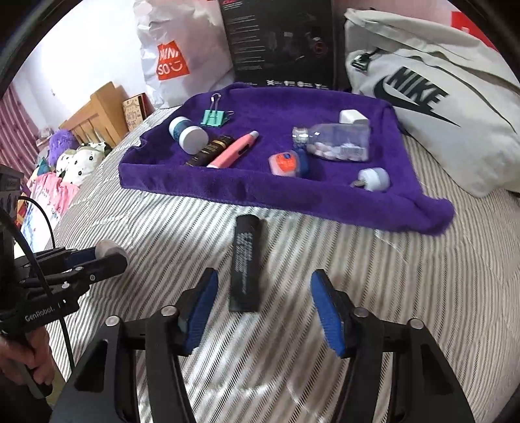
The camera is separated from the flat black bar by six inches.
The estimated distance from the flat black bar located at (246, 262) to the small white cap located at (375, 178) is five inches.
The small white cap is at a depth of six inches.
